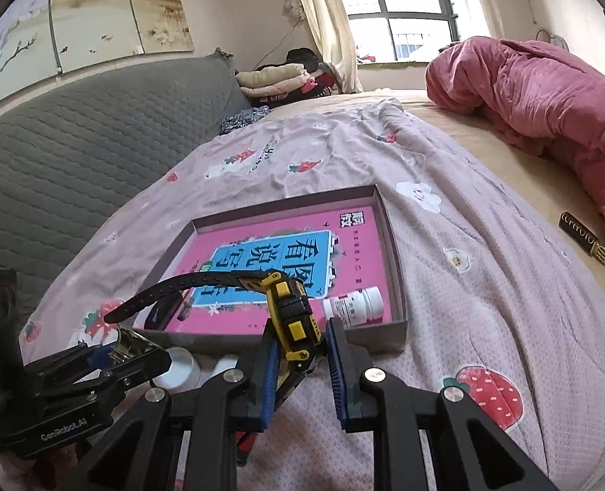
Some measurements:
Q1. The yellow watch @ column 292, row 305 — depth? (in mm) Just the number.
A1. 103

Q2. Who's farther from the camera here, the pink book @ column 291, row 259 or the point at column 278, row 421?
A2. pink book @ column 291, row 259

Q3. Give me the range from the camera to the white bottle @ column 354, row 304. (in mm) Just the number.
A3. 191

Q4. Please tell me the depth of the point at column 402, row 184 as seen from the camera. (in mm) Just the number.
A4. 395

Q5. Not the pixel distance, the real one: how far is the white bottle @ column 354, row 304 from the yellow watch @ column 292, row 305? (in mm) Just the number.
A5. 100

